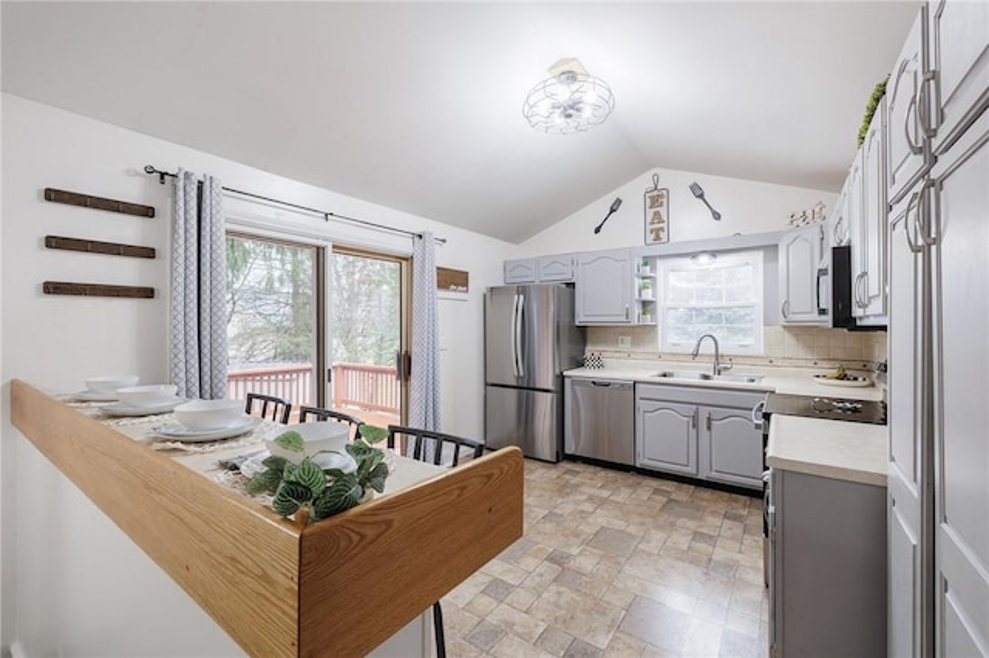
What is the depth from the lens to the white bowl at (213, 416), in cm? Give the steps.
Edges: (173, 414), (244, 414)
Physical span parallel to the image plane ≈ 20.8 cm
Span in pixels = 244 − 173 = 71 px
Focal length ≈ 420 px
Depth = focal length × physical span ÷ span in pixels = 420 × 20.8 ÷ 71 = 123.0 cm
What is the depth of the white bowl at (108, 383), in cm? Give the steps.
Edges: (85, 385), (138, 382)
Physical span parallel to the image plane ≈ 20.6 cm
Span in pixels = √((138 − 85)² + (385 − 382)²) = 53 px
Depth = focal length × physical span ÷ span in pixels = 420 × 20.6 ÷ 53 = 163.2 cm
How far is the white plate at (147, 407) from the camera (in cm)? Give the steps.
Edges: (98, 407), (183, 402)
Physical span parallel to the image plane ≈ 29.1 cm
Span in pixels = √((183 − 98)² + (407 − 402)²) = 85 px
Depth = focal length × physical span ÷ span in pixels = 420 × 29.1 ÷ 85 = 143.8 cm
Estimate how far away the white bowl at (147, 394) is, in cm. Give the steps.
Edges: (116, 397), (176, 392)
Physical span parallel to the image plane ≈ 21.1 cm
Span in pixels = √((176 − 116)² + (397 − 392)²) = 60 px
Depth = focal length × physical span ÷ span in pixels = 420 × 21.1 ÷ 60 = 147.7 cm
